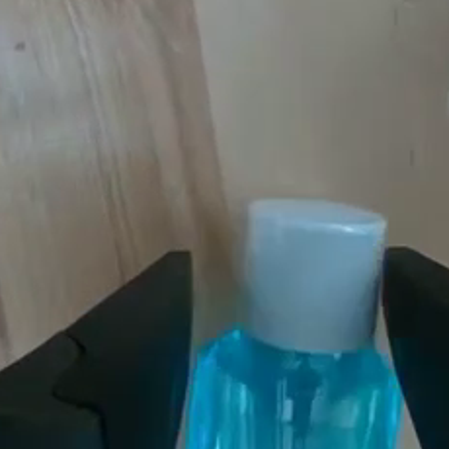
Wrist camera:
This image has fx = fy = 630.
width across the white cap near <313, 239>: 0.022 metres
